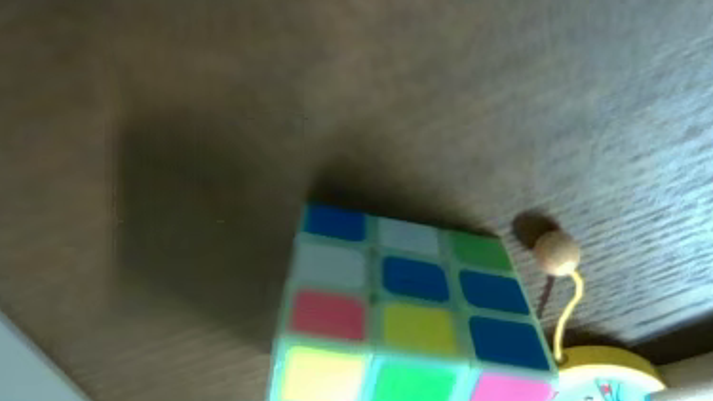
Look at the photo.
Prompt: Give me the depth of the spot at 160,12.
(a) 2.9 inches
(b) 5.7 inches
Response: (b)

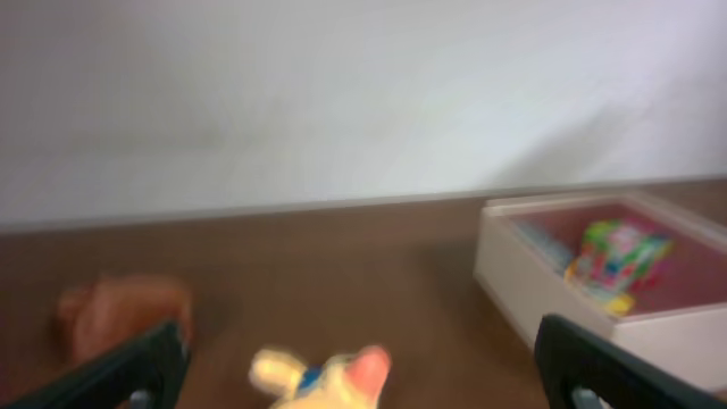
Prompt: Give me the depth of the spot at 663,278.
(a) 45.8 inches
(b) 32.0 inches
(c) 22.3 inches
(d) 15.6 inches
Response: (d)

